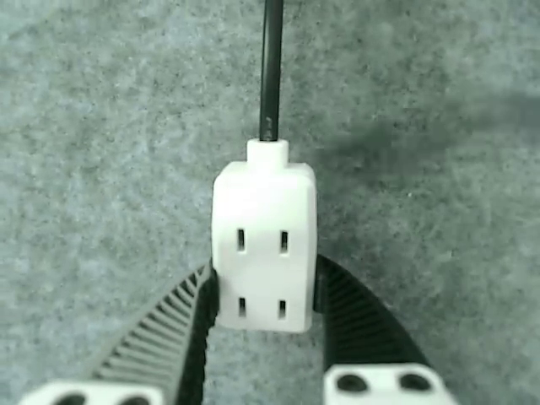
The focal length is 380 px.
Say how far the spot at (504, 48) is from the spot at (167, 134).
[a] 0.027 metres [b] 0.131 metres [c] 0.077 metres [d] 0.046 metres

[b]

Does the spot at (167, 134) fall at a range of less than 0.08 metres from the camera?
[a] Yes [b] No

[b]

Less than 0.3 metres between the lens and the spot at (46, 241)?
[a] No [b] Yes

[b]

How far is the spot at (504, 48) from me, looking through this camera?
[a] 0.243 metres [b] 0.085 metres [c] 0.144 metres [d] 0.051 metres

[c]

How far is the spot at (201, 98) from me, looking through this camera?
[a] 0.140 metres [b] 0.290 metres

[a]

